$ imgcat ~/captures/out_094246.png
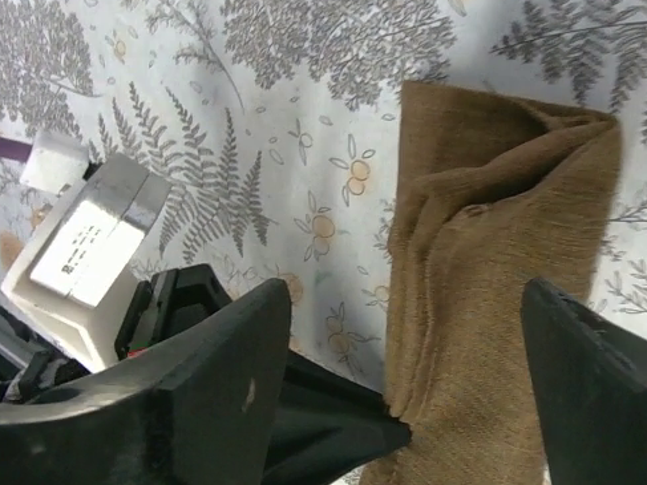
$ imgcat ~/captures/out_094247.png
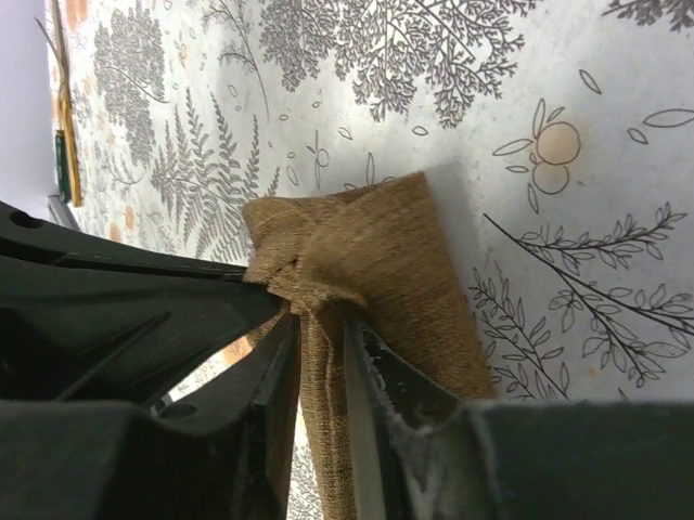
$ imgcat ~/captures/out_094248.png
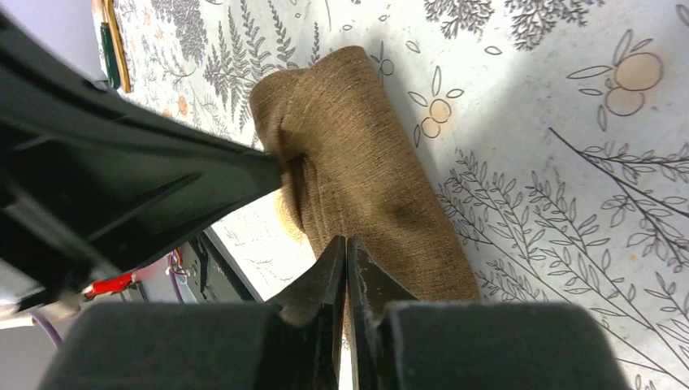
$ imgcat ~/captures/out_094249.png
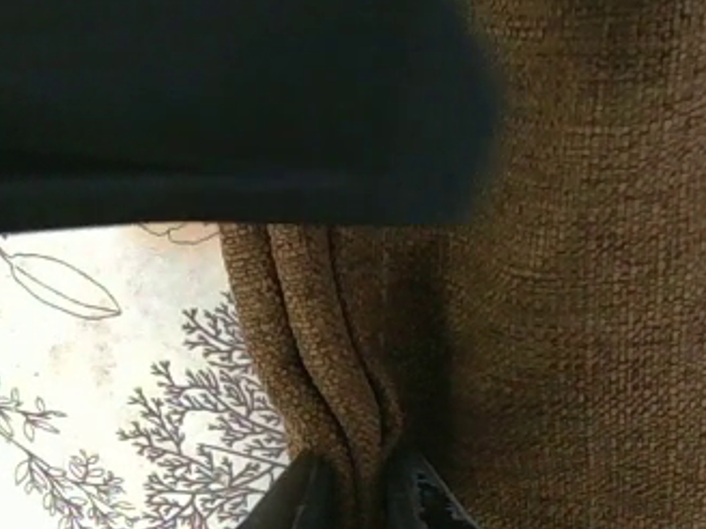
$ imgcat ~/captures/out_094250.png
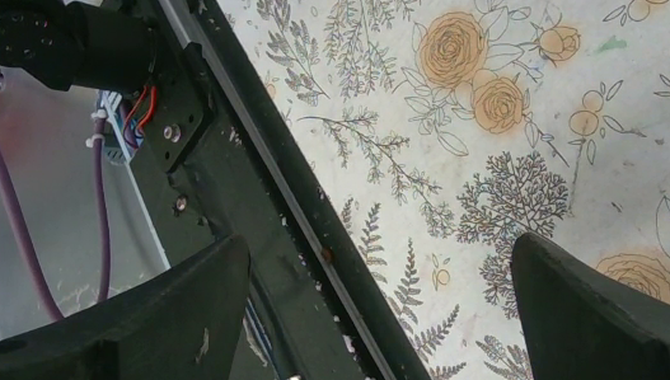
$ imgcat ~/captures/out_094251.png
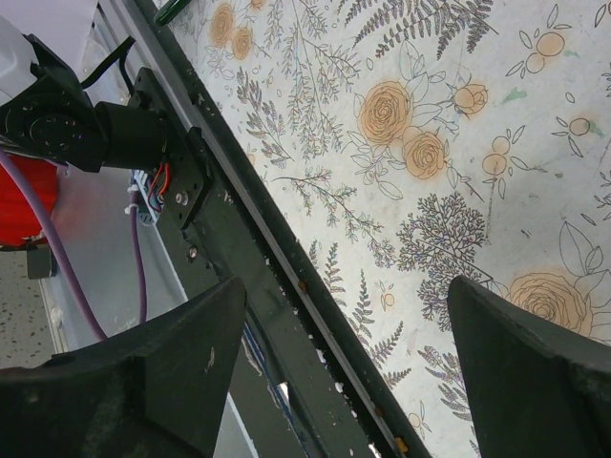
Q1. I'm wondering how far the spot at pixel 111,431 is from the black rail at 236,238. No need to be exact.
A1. about 30 centimeters

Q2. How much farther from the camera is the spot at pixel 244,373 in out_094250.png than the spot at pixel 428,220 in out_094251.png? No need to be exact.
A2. 14 centimeters

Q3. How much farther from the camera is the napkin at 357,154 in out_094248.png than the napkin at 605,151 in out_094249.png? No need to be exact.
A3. 3 centimeters

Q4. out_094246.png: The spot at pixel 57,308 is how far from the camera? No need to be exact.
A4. about 20 centimeters

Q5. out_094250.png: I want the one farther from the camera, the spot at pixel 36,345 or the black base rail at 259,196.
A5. the black base rail at 259,196

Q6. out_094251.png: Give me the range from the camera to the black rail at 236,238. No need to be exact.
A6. about 37 centimeters

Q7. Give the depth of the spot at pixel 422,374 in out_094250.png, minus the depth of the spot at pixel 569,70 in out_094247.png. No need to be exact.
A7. 18 centimeters

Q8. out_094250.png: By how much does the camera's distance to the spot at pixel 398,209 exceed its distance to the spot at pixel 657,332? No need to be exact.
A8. about 22 centimeters

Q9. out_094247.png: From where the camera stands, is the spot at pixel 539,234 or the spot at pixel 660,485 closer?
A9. the spot at pixel 660,485

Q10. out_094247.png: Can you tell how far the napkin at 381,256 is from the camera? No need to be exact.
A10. about 13 centimeters

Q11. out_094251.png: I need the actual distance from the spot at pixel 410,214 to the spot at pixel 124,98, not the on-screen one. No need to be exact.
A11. about 43 centimeters

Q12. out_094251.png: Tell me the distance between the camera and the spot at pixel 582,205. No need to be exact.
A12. about 18 centimeters

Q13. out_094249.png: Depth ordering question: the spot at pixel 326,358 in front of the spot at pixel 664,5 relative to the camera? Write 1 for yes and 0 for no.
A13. 0

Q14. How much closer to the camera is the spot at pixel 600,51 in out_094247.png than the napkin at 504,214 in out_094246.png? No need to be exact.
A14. 10 centimeters

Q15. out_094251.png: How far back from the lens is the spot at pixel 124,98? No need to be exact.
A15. about 53 centimeters

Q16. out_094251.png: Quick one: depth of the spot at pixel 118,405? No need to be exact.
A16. about 7 centimeters

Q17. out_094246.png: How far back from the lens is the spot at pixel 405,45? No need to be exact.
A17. about 23 centimeters

